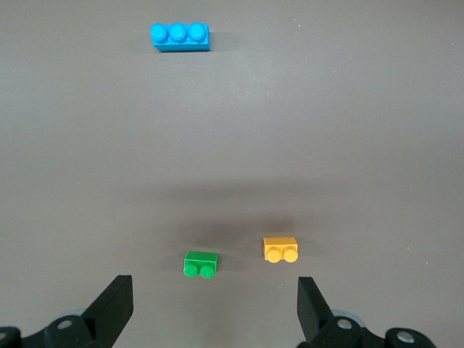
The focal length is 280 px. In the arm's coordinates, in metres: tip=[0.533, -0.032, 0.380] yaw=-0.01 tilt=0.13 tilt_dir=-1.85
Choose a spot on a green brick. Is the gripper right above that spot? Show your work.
Green brick: at (199, 262)
Spot straight below the gripper: (235, 167)
Error right in the image ≈ -0.072 m
Error up in the image ≈ -0.175 m
Image right, in the arm's axes = (cos(yaw), sin(yaw)) = (cos(-0.01), sin(-0.01)) = (1.000, -0.010)
Image up, in the arm's axes = (-sin(yaw), cos(yaw)) = (0.010, 1.000)
Move = error right × image right + error up × image up = -0.072 × (1.000, -0.010) + (-0.175) × (0.010, 1.000) = (-0.074, -0.174) m
Goal = tip + move = (0.533, -0.032) + (-0.074, -0.174) = (0.459, -0.206) m
Length of the move = √((-0.074)² + (-0.174)²) = 0.189 m
Lined up (within 0.02 m)? 0.189 ≥ 0.02, so no
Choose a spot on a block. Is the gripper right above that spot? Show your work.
Block: at (177, 36)
Spot straight below the gripper: (235, 167)
Error right in the image ≈ -0.087 m
Error up in the image ≈ 0.227 m
Image right, in the arm's axes = (cos(yaw), sin(yaw)) = (cos(-0.01), sin(-0.01)) = (1.000, -0.010)
Image up, in the arm's axes = (-sin(yaw), cos(yaw)) = (0.010, 1.000)
Move = error right × image right + error up × image up = -0.087 × (1.000, -0.010) + 0.227 × (0.010, 1.000) = (-0.085, 0.228) m
Goal = tip + move = (0.533, -0.032) + (-0.085, 0.228) = (0.448, 0.196) m
Length of the move = √((-0.085)² + 0.228²) = 0.243 m
Lined up (within 0.02 m)? 0.243 ≥ 0.02, so no
